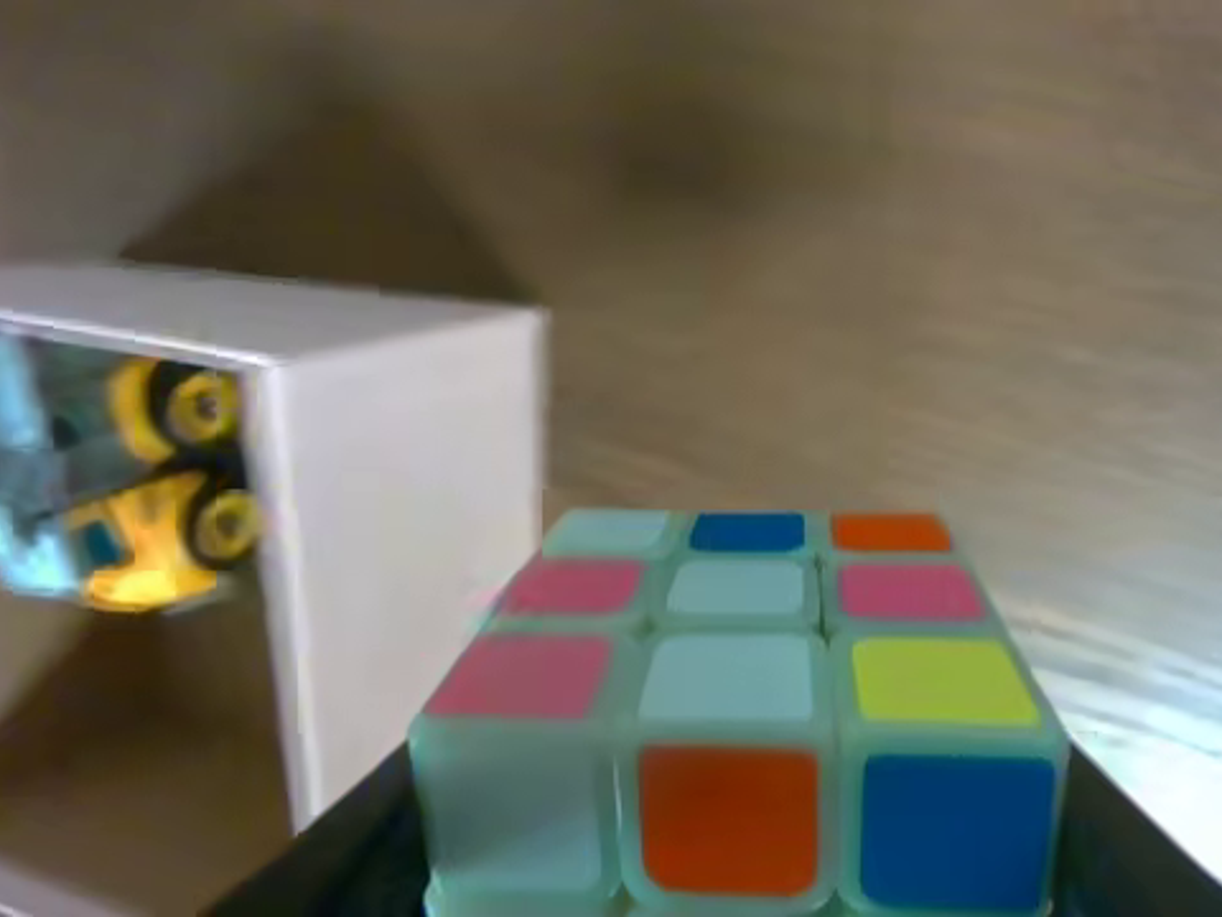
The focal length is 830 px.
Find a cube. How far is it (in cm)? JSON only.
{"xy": [731, 729], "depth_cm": 7.1}
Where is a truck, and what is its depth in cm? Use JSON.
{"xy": [90, 497], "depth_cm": 25.3}
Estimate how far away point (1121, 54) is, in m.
0.187
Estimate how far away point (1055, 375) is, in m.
0.207
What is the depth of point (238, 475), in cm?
29.5
